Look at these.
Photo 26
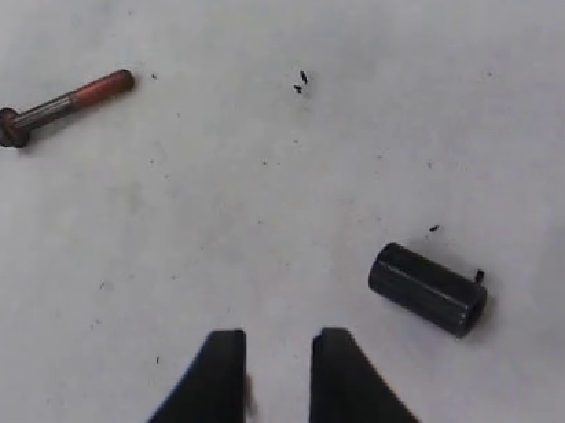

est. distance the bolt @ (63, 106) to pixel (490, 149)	0.192 m
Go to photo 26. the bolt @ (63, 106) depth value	0.310 m
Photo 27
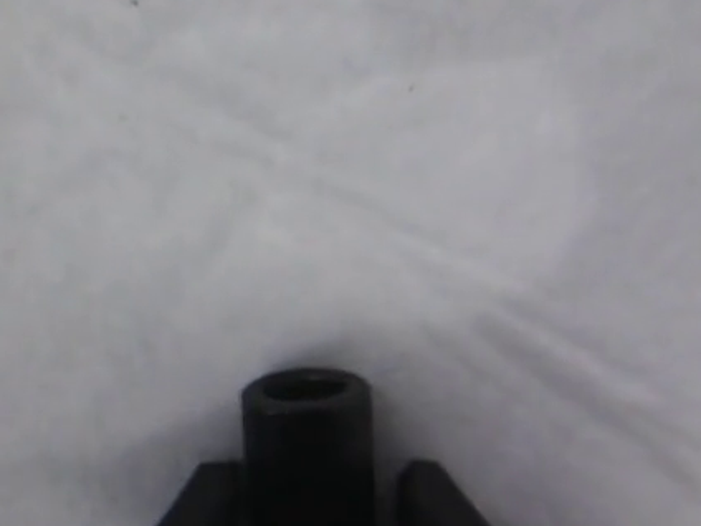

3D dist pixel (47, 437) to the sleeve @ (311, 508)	0.041 m
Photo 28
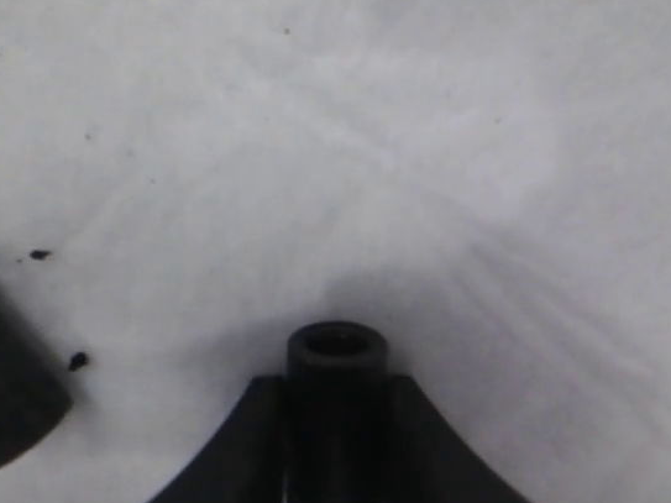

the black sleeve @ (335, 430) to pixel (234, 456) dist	0.023 m
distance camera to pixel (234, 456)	0.080 m
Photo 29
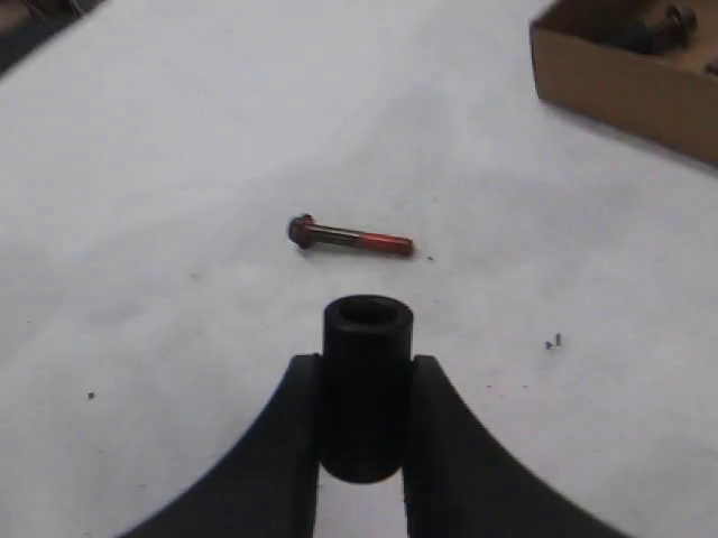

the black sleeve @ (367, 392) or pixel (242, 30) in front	the black sleeve @ (367, 392)
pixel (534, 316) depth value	0.246 m
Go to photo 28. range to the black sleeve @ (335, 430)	0.098 m
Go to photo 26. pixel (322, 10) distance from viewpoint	0.270 m
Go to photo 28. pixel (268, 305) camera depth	0.111 m
